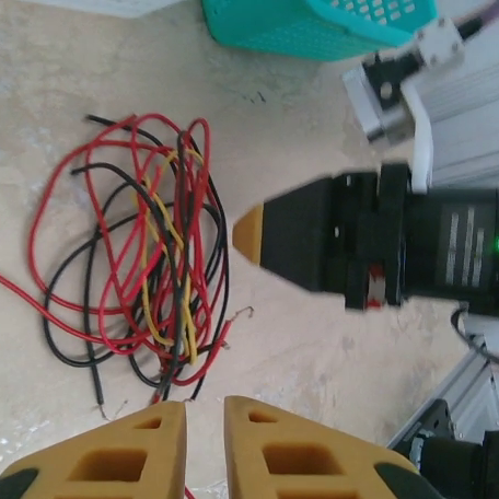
Q1. Tell me which way, left or right, the TCP should go for the teal basket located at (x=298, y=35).
A1. Looks like right.

Q2. Robot self-check: advance 0.2 metres in gripper direction; still short of the teal basket? Yes or no?
A2. Yes

